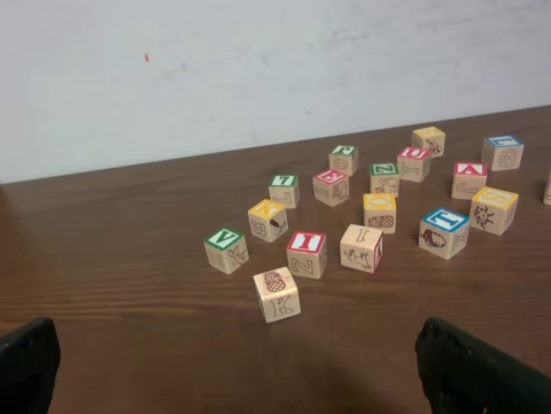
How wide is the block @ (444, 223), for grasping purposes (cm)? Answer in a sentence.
Edge to edge, the block @ (444, 223) spans 4.1 cm.
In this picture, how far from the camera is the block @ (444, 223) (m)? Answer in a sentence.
Relative to the camera, the block @ (444, 223) sits at a depth of 0.325 m.
